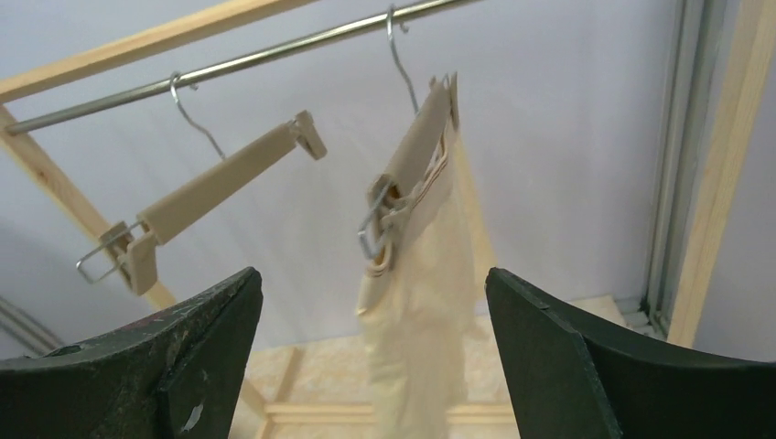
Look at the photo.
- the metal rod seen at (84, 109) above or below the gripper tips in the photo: above
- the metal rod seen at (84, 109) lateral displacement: left by 25.7 centimetres
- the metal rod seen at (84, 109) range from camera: 33.6 centimetres
